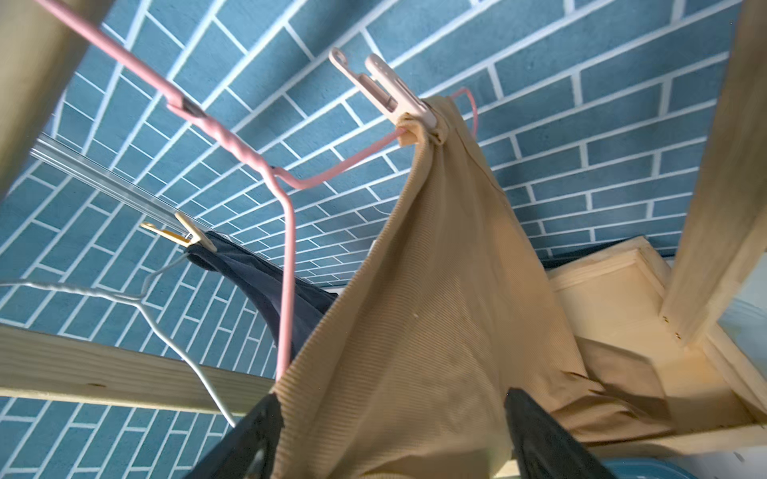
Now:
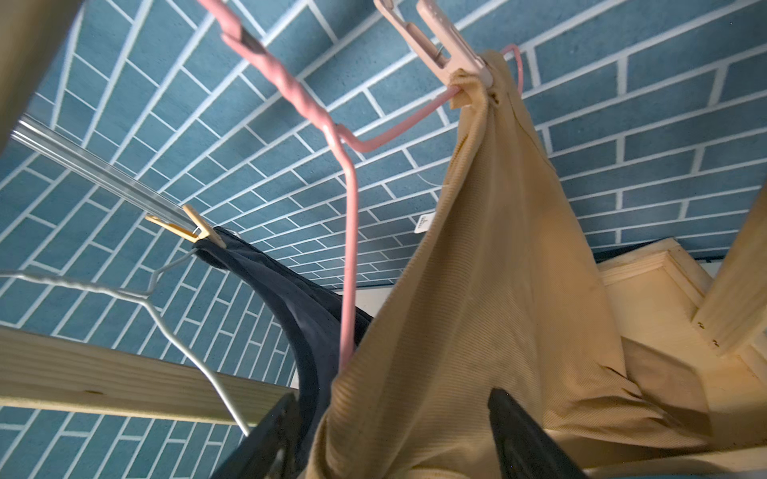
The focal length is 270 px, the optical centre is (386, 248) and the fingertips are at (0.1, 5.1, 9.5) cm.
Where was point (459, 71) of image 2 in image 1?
[405, 114]
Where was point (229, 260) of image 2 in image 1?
[219, 263]
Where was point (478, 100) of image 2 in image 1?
[421, 140]
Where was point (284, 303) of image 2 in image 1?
[271, 303]
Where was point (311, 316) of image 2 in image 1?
[298, 314]
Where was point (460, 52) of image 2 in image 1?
[405, 99]
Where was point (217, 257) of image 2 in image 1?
[208, 261]
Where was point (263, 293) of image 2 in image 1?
[251, 294]
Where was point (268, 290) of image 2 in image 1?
[256, 291]
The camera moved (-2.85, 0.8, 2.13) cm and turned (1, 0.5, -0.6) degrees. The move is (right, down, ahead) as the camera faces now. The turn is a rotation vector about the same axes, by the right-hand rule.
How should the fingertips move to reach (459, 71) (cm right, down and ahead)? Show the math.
In image 1: (405, 114)
Lens distortion: small
Corrected for the turn = (405, 114) rotated by (-1, -0.5, 0.6) degrees = (404, 120)
Shift in x = 404 − 459 = -55 px
Pixels from centre = 404 − 386 = 18 px
Depth = (focal length × move right − pixels from centre × move ahead) ÷ shift = (270 × (-2.85) − 18 × 2.13) ÷ (-55) = (-769.5 − 38.34) ÷ (-55) = -807.84 ÷ (-55) = 14.7 cm
Right of the camera ≈ 3.9 cm
Down from the camera ≈ -9.0 cm
Offset = (right, down, depth) − fingertips = (3.9, -9.0, 14.7) − (0.1, 5.1, 9.5) = (3.8, -14.1, 5.2) cm
Would closing now pinch that exact spot? no
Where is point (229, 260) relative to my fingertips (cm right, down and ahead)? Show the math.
In image 1: (219, 263)
Lens distortion: small
Corrected for the turn = (219, 263) rotated by (-1, -0.5, 0.6) degrees = (215, 266)
Shift in x = 215 − 229 = -14 px
Pixels from centre = 215 − 386 = -171 px
Depth = (focal length × move right − pixels from centre × move ahead) ÷ shift = (270 × (-2.85) − (-171) × 2.13) ÷ (-14) = (-769.5 − (-364.23)) ÷ (-14) = -405.27 ÷ (-14) = 28.9 cm
Right of the camera = (x − centre x) × depth ÷ focal length = (229 − 386) × 28.9 ÷ 270 = -16.8 cm
Down from the camera = (y − centre y) × depth ÷ focal length = (260 − 248) × 28.9 ÷ 270 = 1.3 cm
Offset = (right, down, depth) − fingertips = (-16.8, 1.3, 28.9) − (0.1, 5.1, 9.5) = (-16.9, -3.8, 19.4) cm
Would closing now pinch that exact spot? no
